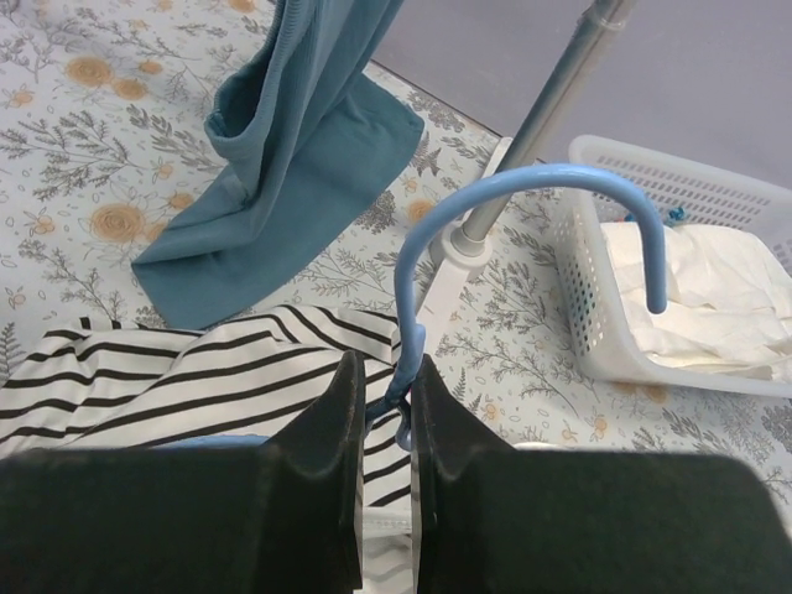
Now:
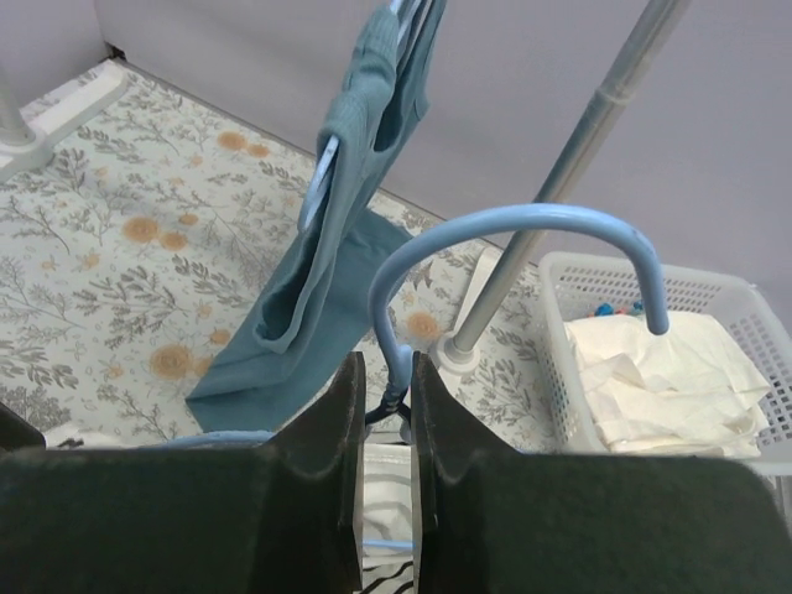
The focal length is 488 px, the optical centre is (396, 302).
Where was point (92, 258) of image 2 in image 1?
[23, 94]
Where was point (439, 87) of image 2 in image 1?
out of view
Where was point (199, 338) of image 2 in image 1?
[155, 200]
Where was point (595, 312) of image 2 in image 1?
[625, 218]
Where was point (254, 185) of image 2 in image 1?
[234, 40]
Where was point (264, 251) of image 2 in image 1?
hidden
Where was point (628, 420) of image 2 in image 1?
[661, 330]
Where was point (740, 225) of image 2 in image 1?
out of view
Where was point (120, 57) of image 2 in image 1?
out of view
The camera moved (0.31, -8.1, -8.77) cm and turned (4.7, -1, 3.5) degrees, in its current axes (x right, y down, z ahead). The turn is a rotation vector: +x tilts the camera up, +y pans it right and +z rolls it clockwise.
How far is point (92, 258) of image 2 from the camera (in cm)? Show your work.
Same point in image 1: (23, 94)
Lens distortion: small
Without the rotation = (23, 94) rotated by (-4.7, 1, -3.5) degrees = (36, 164)
Shift in y = 164 - 258 = -94 px
Pixels from centre = 164 - 302 = -138 px
Depth = (focal length * move down - pixels from centre * move ahead) / shift = (488 * (-8.1) - (-138) * (-8.77)) / (-94) = (-3952.8 - 1210.26) / (-94) = -5163.06 / (-94) = 54.9 cm
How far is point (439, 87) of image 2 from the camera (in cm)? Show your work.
Same point in image 1: out of view, so can't triangulate
Estimated depth ~ 61.4 cm
